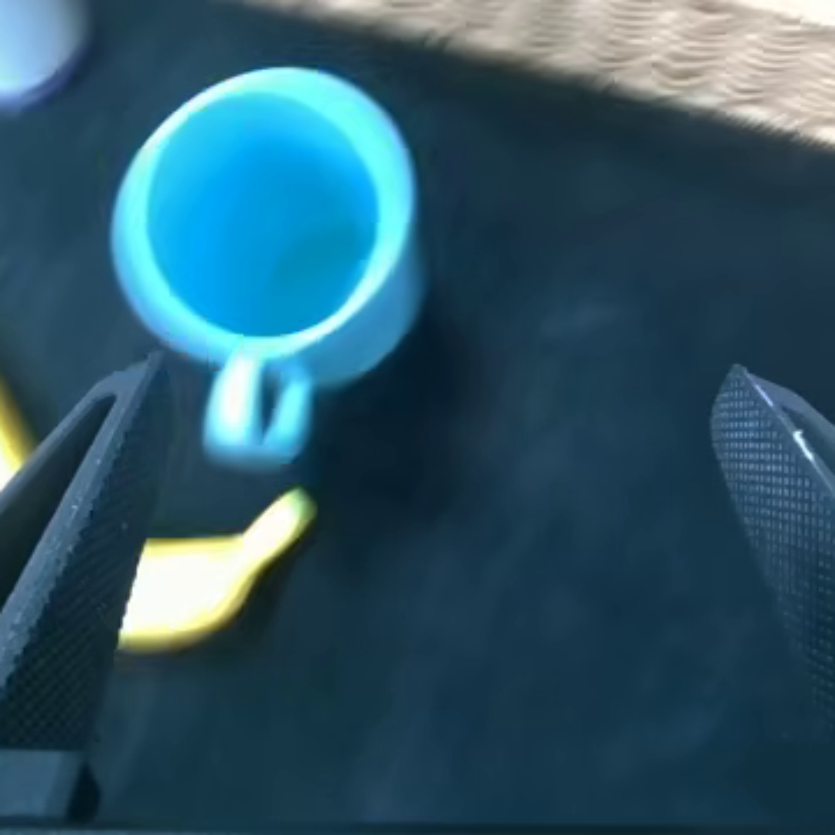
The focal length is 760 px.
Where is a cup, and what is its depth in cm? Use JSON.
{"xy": [265, 247], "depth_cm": 28.3}
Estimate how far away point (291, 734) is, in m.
0.278
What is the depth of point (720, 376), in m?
0.272
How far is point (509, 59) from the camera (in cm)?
29.2
